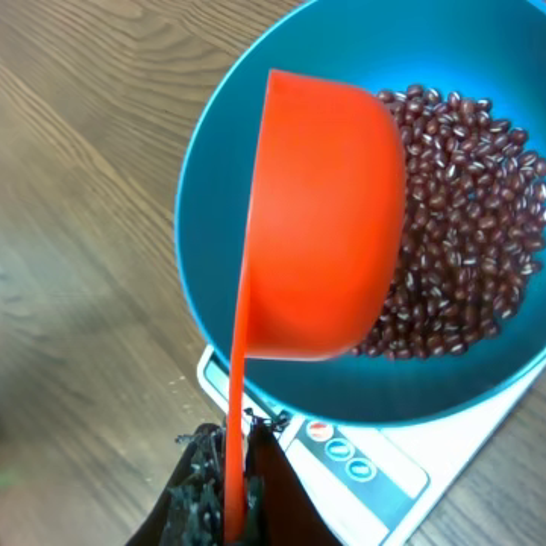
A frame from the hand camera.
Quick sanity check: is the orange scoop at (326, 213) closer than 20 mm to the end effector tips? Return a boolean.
false
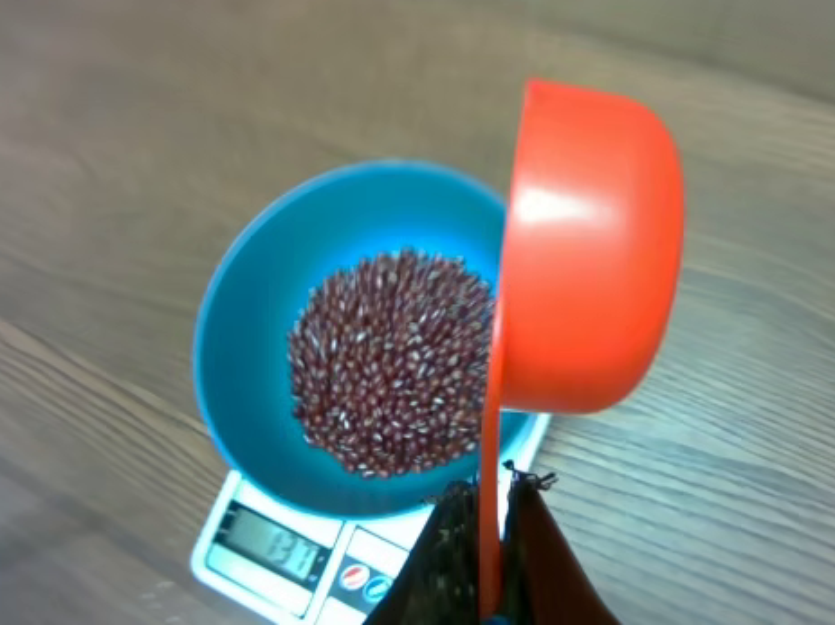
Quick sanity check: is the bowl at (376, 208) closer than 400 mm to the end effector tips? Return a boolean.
true
